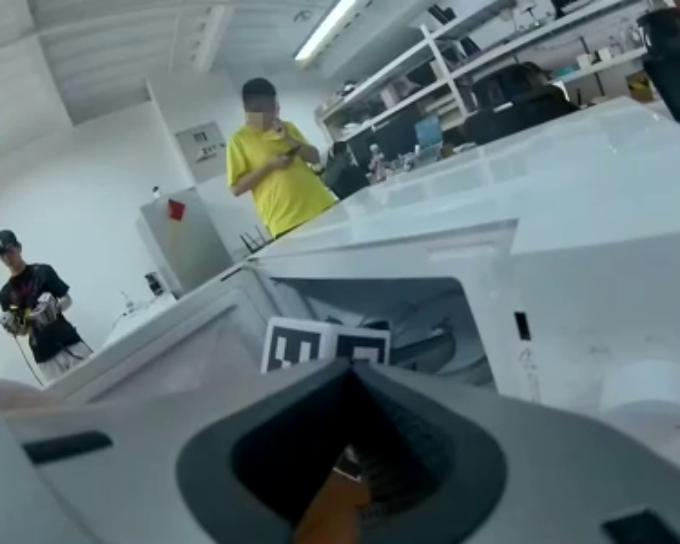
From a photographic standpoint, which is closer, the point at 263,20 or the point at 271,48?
the point at 263,20

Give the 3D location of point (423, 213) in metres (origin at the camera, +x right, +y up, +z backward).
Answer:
(0.057, 0.039, -0.179)

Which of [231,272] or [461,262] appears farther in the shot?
[231,272]

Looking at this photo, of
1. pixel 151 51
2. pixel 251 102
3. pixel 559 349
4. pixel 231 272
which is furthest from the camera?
pixel 151 51

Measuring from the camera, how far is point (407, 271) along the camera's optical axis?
6.79 inches

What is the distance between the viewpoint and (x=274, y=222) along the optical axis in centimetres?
151.9

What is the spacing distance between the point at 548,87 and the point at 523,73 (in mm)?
129

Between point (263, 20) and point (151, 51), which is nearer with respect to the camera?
point (151, 51)

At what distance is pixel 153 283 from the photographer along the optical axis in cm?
243.2

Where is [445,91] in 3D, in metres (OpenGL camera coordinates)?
(1.060, 1.776, -2.237)

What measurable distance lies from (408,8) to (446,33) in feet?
2.99

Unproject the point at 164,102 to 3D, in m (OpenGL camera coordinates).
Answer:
(-1.845, 1.646, -2.196)

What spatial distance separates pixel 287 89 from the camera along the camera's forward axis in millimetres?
3099

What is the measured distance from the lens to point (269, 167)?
1.39 metres

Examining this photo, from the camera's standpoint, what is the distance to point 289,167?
1459 millimetres

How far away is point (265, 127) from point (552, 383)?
1669mm

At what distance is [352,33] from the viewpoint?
276.4cm

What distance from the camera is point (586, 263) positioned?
72mm

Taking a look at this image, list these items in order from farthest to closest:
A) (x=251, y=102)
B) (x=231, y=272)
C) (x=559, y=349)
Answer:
(x=251, y=102) → (x=231, y=272) → (x=559, y=349)

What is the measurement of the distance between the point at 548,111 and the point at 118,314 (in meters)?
3.50

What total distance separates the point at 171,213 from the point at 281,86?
231.4 centimetres

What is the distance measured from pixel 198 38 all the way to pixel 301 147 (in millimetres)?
2005

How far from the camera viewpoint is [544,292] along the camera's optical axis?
91 mm
